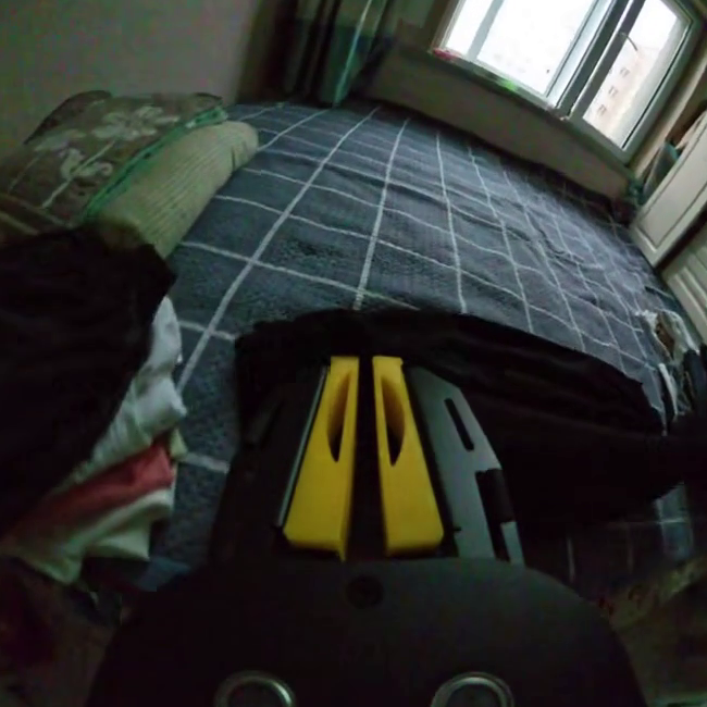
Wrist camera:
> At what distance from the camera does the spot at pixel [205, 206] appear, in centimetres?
The depth is 50.6 cm.
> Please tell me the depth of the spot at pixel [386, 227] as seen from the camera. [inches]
26.4 in.
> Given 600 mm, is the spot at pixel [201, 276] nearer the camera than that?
Yes.
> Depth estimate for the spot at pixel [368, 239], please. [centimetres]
62.1 cm.
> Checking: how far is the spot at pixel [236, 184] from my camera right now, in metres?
About 0.635 m.
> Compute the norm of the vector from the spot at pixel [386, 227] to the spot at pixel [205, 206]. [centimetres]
Approximately 39.6 cm.
